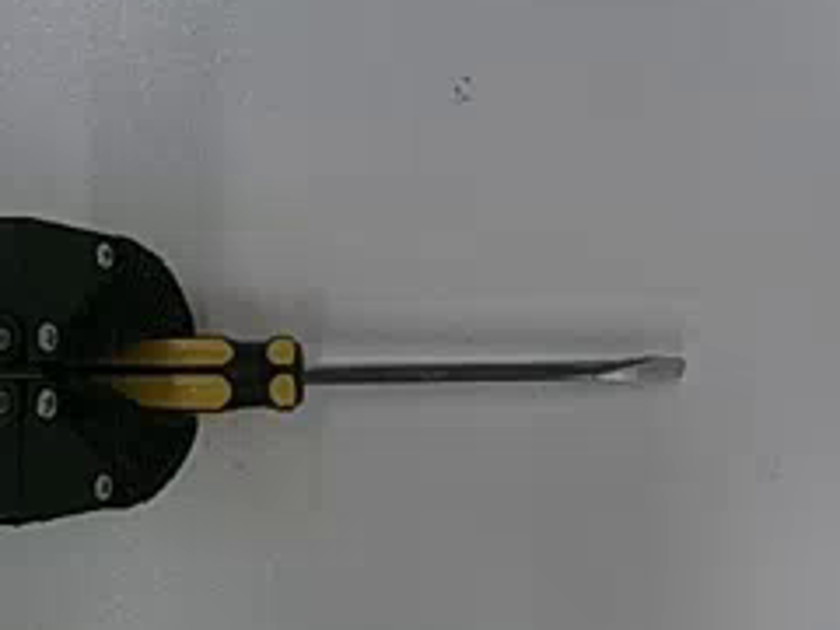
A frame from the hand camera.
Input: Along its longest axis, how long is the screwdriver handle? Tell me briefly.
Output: 1.8 inches.
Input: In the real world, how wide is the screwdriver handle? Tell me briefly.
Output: Looks like 0.7 inches.
